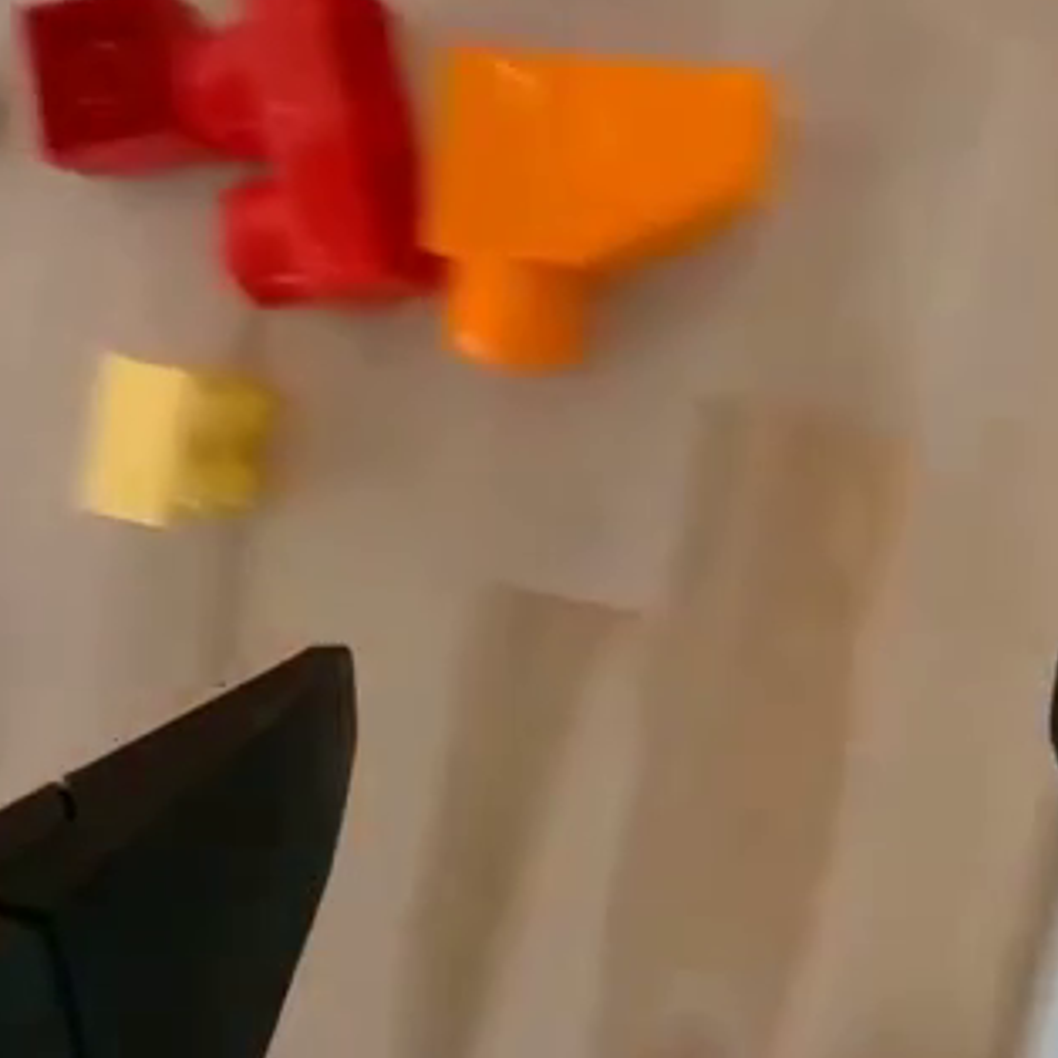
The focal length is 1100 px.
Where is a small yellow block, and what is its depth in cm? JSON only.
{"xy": [180, 419], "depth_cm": 21.8}
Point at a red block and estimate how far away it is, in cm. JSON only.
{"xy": [112, 35], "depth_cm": 22.3}
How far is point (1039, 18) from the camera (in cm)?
21.8
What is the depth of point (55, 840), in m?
0.066
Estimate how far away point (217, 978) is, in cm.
7.8
